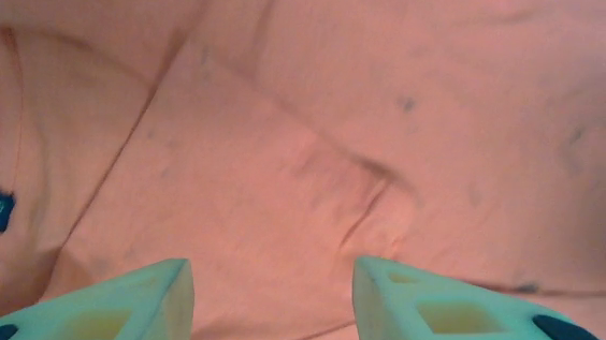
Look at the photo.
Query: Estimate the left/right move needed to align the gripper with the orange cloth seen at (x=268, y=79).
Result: Around 0.1 cm to the left.
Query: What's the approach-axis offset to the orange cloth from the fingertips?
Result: About 14.8 cm.
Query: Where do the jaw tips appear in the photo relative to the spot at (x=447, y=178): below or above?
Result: The jaw tips appear below the spot at (x=447, y=178) in the photo.
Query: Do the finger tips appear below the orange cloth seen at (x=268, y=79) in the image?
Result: Yes.
